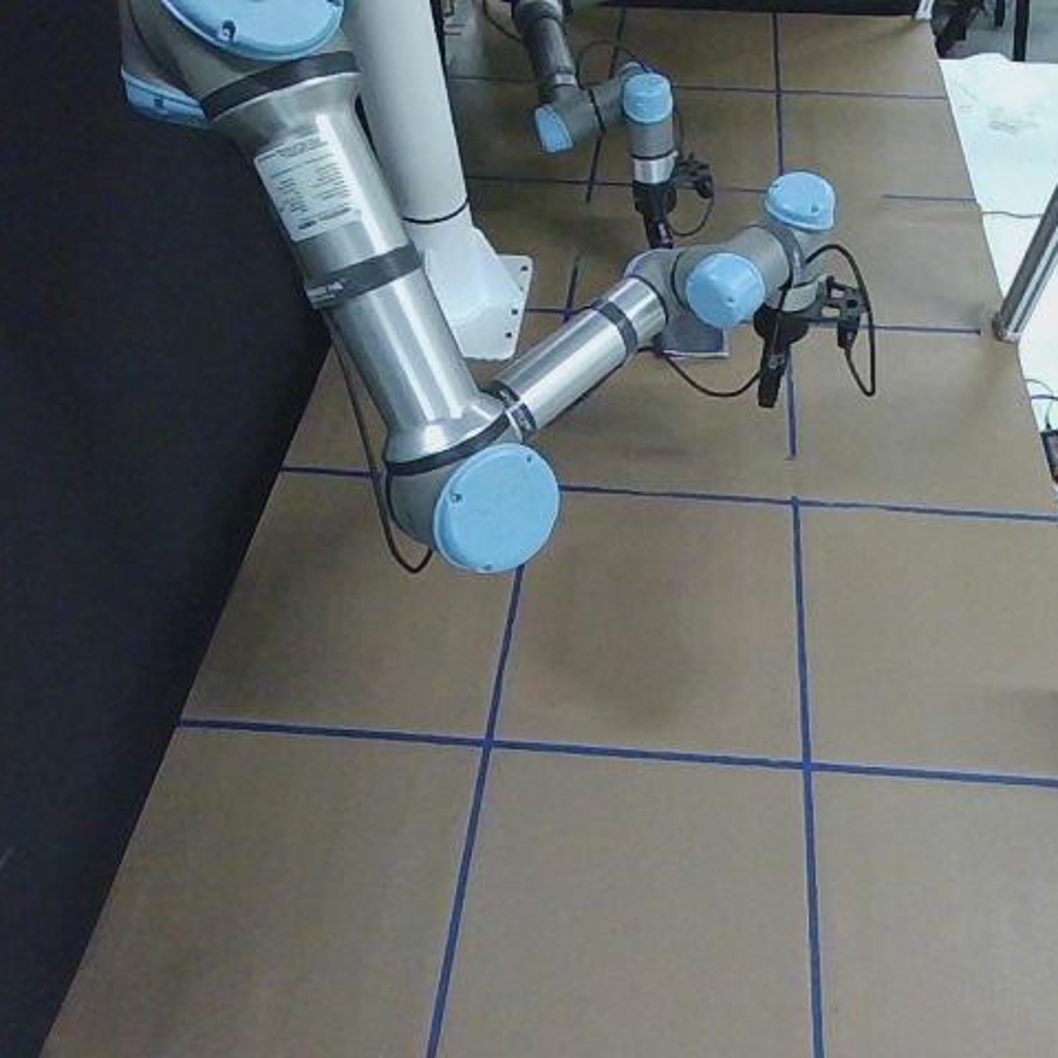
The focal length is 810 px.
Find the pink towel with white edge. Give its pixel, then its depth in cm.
(684, 333), 142.8 cm
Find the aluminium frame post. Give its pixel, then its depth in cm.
(1019, 303), 137.8 cm
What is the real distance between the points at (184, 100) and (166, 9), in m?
0.11
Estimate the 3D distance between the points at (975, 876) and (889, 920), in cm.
11.5
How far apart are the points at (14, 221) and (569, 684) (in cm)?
77.5
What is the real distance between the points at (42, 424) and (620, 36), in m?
1.75
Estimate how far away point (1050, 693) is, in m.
1.06
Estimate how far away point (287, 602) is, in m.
1.13
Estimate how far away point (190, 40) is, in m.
0.54
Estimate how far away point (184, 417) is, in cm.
114.0
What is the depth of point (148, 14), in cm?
56.3
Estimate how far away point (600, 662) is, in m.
1.09
